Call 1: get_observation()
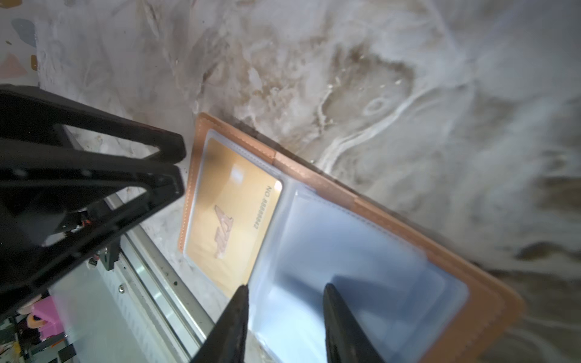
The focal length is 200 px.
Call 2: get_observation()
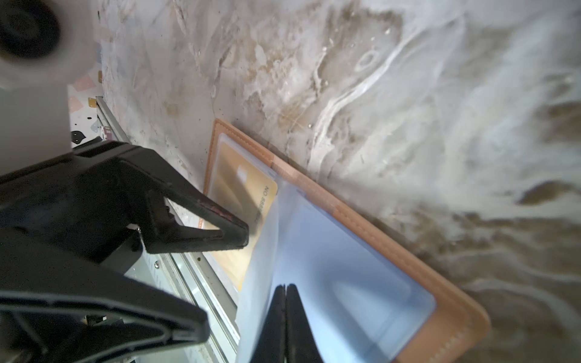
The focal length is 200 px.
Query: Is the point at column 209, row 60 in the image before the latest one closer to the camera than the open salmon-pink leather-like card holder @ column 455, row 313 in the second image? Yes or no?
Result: No
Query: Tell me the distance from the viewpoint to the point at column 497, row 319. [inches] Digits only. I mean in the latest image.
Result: 2.5
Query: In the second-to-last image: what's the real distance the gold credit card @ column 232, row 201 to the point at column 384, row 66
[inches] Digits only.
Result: 3.8
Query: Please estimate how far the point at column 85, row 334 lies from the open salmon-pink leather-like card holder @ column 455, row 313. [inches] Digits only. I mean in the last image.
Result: 5.6
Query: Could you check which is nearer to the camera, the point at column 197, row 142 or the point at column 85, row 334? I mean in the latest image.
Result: point at column 85, row 334
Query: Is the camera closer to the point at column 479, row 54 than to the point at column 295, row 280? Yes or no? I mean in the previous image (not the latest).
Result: Yes
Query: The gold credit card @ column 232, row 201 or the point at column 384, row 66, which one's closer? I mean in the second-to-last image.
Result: point at column 384, row 66
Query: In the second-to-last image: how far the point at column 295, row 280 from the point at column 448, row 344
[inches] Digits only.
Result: 2.5
